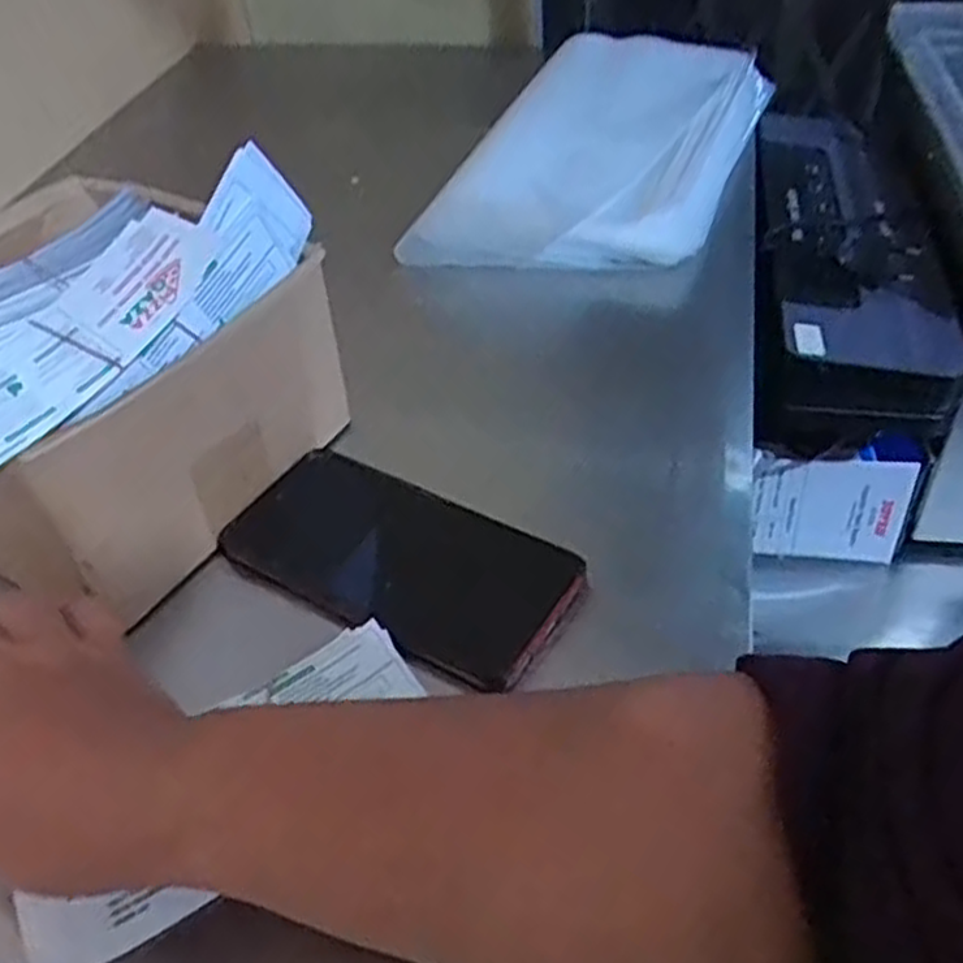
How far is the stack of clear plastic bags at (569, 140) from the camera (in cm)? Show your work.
Opposite edges: (396, 260), (771, 87)
Actual size ~ 31.4 cm
Apparent size = sqrt((771 - 396)**2 + (260 - 87)**2) = 413 px
Focal length ~ 930 px
Distance = focal length * actual size / apparent size = 930 * 31.4 / 413 = 70.7 cm
